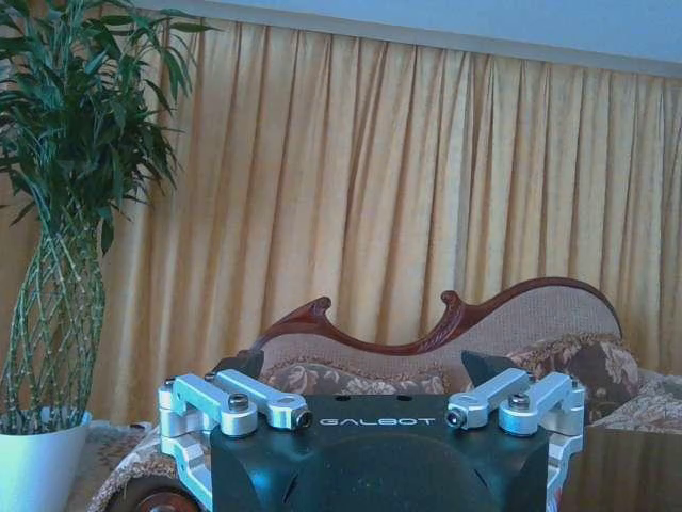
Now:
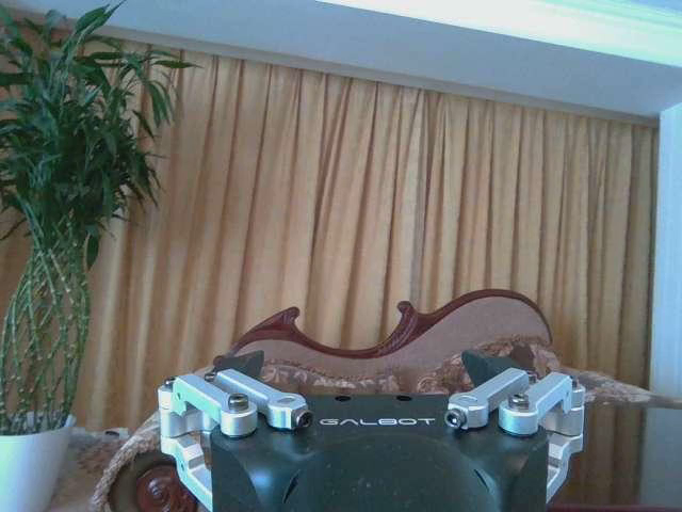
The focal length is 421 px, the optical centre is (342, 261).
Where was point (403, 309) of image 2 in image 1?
[447, 300]
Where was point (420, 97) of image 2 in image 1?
[465, 61]
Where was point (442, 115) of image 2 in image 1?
[491, 81]
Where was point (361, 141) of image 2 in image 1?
[399, 112]
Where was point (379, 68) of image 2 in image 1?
[420, 28]
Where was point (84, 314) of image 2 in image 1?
[98, 304]
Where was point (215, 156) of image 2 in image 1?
[239, 132]
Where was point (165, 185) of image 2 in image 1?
[185, 164]
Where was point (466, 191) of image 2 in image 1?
[517, 167]
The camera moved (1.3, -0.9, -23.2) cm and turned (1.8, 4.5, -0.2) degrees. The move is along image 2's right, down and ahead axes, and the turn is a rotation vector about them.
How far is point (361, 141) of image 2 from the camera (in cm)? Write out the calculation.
Match in image 1: (399, 112)
Lens distortion: small
Corrected for the turn = (399, 112) rotated by (-1.8, -4.5, 0.2) degrees = (366, 128)
Parallax in y = 128 - 141 = -13 px
Pixels from centre = 128 - 261 = -133 px
Depth = (focal length · move down - pixels from centre · move ahead) / parallax = (421 · (-0.9) - (-133) · (-23.2)) / (-13) = (-378.9 - 3085.6) / (-13) = -3464.5 / (-13) = 266.5 cm
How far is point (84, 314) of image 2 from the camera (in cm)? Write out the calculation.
Match in image 1: (98, 304)
Lens distortion: small
Corrected for the turn = (98, 304) rotated by (-1.8, -4.5, 0.2) degrees = (50, 319)
Parallax in x = 50 - 84 = -34 px
Pixels from centre = 50 - 342 = -292 px
Depth = (focal length · move right - pixels from centre · move ahead) / parallax = (421 · 1.3 - (-292) · (-23.2)) / (-34) = (547.3 - 6774.4) / (-34) = -6227.1 / (-34) = 183.2 cm
